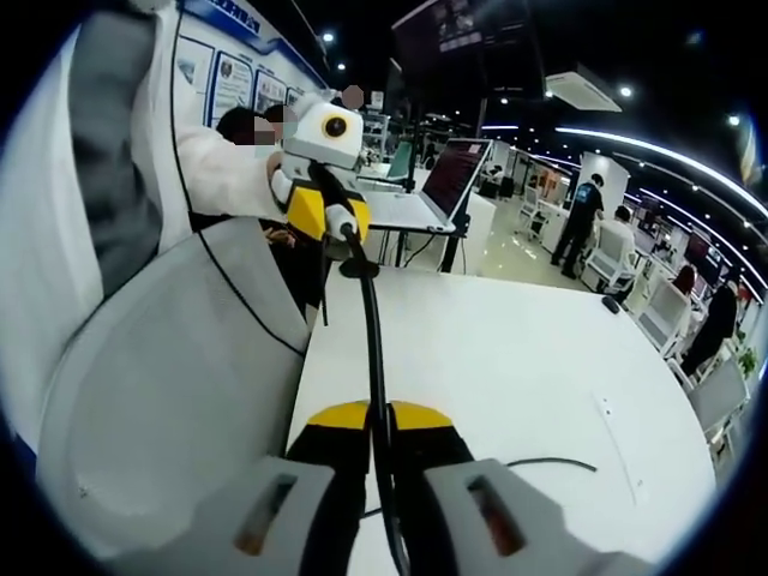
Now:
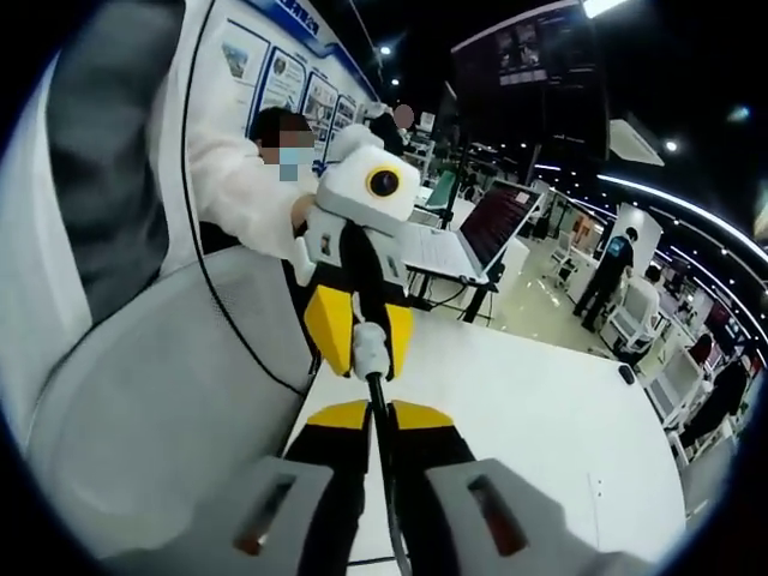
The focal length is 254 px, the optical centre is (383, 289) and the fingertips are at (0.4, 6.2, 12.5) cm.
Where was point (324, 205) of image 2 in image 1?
[291, 150]
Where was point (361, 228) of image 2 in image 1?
[323, 165]
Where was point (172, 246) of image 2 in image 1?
[166, 226]
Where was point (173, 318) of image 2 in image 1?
[176, 289]
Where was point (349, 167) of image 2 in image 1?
[307, 120]
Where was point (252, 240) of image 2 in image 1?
[233, 205]
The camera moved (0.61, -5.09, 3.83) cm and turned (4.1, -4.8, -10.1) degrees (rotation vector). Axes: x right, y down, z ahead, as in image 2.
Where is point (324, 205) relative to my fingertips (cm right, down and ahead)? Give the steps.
Same point in image 1: (291, 150)
Lens distortion: too large to triangulate
Estimated depth ~ 18.9 cm
Right of the camera ~ -4.7 cm
Down from the camera ~ -6.7 cm
Offset = (right, down, depth) - fingertips = (-4.7, -6.7, 18.9) - (0.4, 6.2, 12.5) = (-5.1, -12.9, 6.4) cm
Between the fingers? no
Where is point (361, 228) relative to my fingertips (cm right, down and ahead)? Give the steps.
Same point in image 1: (323, 165)
Lens distortion: too large to triangulate
Estimated depth ~ 20.7 cm
Right of the camera = (x - centre x) * depth / focal length = (361 - 383) * 20.7 / 254 = -1.8 cm
Down from the camera = (y - centre y) * depth / focal length = (228 - 289) * 20.7 / 254 = -5.0 cm
Offset = (right, down, depth) - fingertips = (-1.8, -5.0, 20.7) - (0.4, 6.2, 12.5) = (-2.2, -11.2, 8.2) cm
Between the fingers? no
